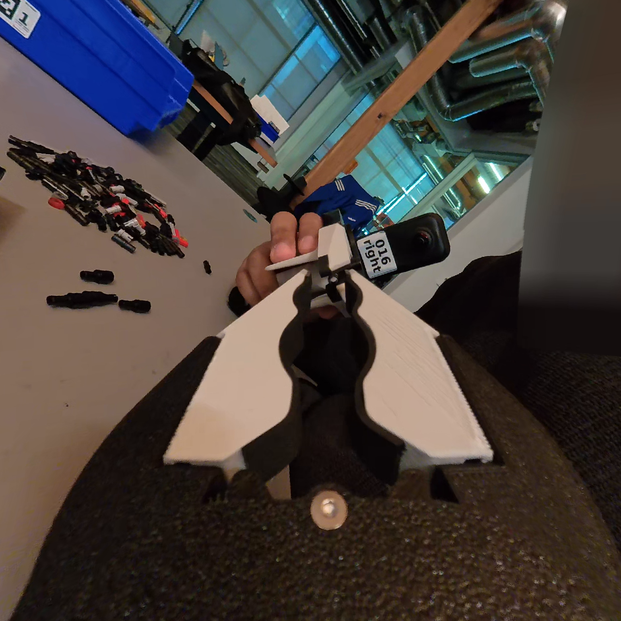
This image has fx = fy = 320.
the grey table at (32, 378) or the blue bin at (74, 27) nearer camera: the grey table
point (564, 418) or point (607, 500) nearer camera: point (607, 500)
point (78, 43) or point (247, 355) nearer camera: point (247, 355)
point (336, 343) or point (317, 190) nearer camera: point (336, 343)
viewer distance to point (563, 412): 19 centimetres
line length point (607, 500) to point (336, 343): 25 centimetres
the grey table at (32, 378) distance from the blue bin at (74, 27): 41 centimetres
